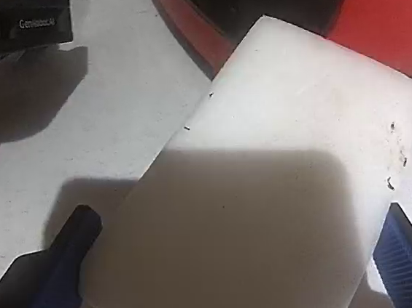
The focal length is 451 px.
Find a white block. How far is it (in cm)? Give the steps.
Pixel: (258, 200)
Endpoints: (164, 149), (369, 264)
Size in pixels = sqrt((369 - 164)**2 + (264 - 149)**2) = 235 px
Physical size ~ 5.8 cm
Depth = focal length * physical size / size in pixels = 451 * 5.8 / 235 = 11.1 cm
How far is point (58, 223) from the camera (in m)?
0.169
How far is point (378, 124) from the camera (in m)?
0.117
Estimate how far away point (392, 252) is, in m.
0.102
